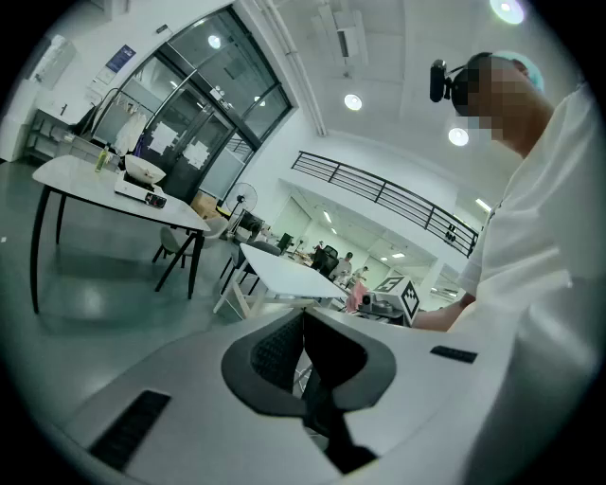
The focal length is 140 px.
farther from camera: the spot at x=208, y=242 than the spot at x=371, y=116? (yes/no)
Answer: No.
What's the as-the-crow-flies distance from the spot at x=371, y=116 to the spot at x=251, y=119?
Answer: 3.34 meters.
So how far is the spot at x=208, y=242 from the spot at x=365, y=221?
Answer: 3.85 meters.
How far back from the lens is the spot at x=272, y=111?
Answer: 3.38 meters.
Estimate depth: the spot at x=250, y=193.
Answer: 3.41 meters.
how far the spot at x=272, y=111 from the spot at x=204, y=137
Answer: 2.24 meters.
